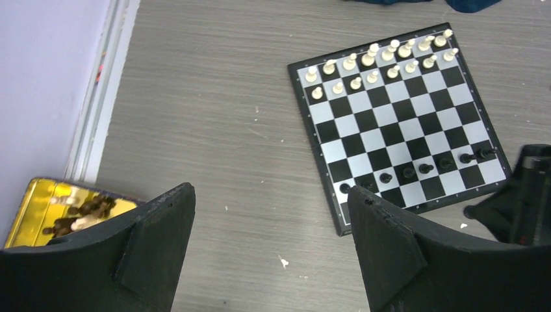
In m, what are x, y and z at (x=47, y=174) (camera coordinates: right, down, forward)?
(-0.383, 0.028, 0.467)

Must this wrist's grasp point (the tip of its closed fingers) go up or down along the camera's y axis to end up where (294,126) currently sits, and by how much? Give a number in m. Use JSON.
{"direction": "up", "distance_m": 0.069}

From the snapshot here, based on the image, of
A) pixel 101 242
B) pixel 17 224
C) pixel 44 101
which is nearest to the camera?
pixel 101 242

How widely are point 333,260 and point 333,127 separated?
0.665 feet

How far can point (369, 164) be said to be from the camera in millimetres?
429

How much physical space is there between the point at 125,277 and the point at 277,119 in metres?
0.397

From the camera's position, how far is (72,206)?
422 millimetres

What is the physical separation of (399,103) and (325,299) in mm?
324

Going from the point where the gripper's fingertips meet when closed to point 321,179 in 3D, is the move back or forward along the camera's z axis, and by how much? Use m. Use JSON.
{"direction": "forward", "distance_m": 0.282}

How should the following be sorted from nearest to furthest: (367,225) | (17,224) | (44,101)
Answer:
(367,225) → (17,224) → (44,101)

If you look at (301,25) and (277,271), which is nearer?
(277,271)

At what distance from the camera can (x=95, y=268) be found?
2.61 inches

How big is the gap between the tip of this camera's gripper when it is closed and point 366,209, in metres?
0.052

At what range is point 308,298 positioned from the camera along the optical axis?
415 millimetres

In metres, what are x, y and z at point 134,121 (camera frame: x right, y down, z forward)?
(-0.235, -0.061, 0.468)

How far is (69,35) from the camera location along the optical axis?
45.9 centimetres

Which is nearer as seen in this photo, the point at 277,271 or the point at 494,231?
the point at 494,231

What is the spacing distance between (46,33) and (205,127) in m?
0.271

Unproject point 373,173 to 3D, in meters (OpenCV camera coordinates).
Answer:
(0.150, 0.025, 0.426)

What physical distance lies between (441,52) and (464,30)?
0.241 feet

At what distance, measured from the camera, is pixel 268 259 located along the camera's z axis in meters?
0.426

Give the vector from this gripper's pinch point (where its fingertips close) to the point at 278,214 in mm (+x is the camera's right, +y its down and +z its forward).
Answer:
(7, 70, 287)

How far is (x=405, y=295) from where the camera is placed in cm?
8.5

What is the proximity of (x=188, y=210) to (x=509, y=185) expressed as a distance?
0.290 m

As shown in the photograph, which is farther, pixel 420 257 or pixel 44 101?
pixel 44 101

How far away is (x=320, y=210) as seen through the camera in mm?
436

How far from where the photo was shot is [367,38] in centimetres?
48.0
